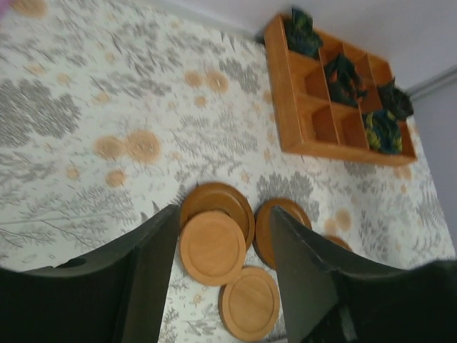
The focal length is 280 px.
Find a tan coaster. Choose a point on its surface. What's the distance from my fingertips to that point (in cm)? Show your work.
Where the fingertips would meet: pixel (223, 210), depth ≈ 14.9 cm
Tan coaster: pixel (211, 244), depth ≈ 34.1 cm
Ahead = object depth - fingertip depth = 34.1 - 14.9 = 19.2 cm
Right of the fingertips ≈ -1.9 cm
Down from the fingertips ≈ 6.6 cm
Distance = √(ahead² + right² + down²) = √(19.2² + (-1.9)² + 6.6²) = 20.4 cm
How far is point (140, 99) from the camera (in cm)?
37.0
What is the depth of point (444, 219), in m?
0.686
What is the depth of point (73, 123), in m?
0.319
